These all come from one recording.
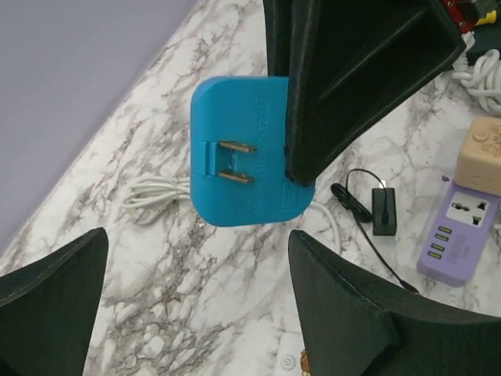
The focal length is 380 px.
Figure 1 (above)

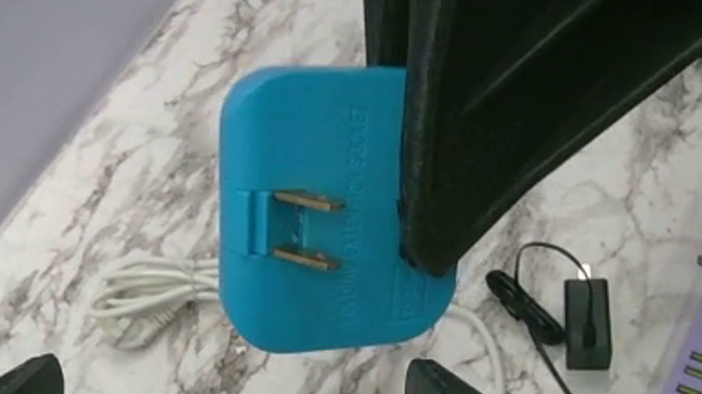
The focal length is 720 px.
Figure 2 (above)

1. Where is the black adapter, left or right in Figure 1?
right
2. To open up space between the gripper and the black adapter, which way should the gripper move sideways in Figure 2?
left
